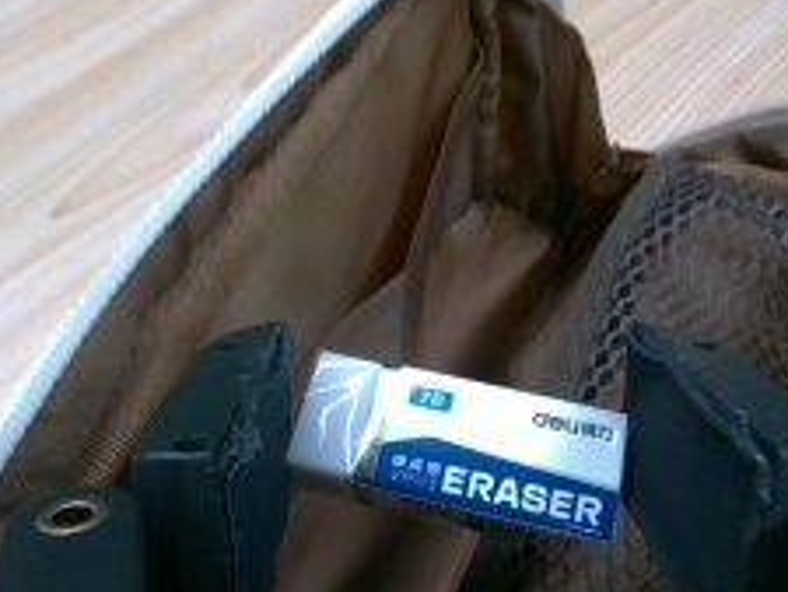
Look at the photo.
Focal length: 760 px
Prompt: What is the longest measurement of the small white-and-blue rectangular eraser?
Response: 0.041 m.

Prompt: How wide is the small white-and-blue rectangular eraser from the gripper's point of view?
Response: 0.018 m.

